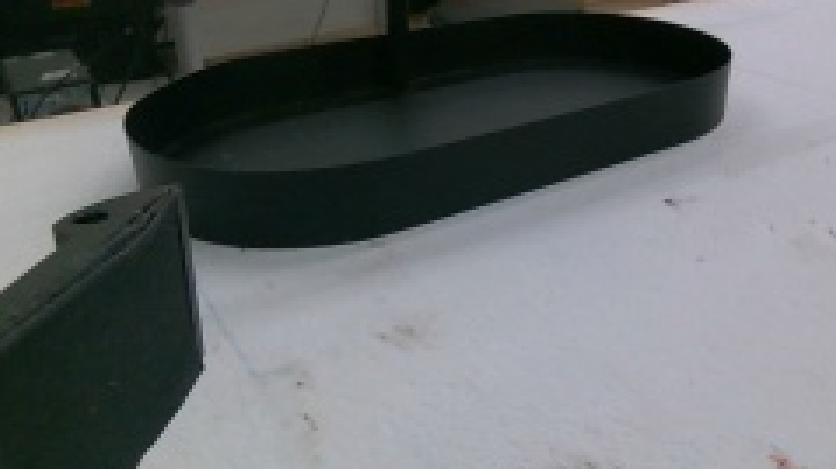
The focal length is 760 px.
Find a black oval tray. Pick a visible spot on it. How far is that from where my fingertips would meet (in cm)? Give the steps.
Where the fingertips would meet: pixel (544, 228), depth ~ 11.4 cm
Black oval tray: pixel (438, 117), depth ~ 38.8 cm
Ahead = object depth - fingertip depth = 38.8 - 11.4 = 27.4 cm
Right of the fingertips ~ -3.0 cm
Down from the fingertips ~ -3.9 cm
Straight-line distance = sqrt(ahead**2 + right**2 + down**2) = sqrt(27.4**2 + (-3.0)**2 + (-3.9)**2) = 27.8 cm
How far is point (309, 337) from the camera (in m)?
0.22
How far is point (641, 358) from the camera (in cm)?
21.1
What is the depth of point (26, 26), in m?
2.44
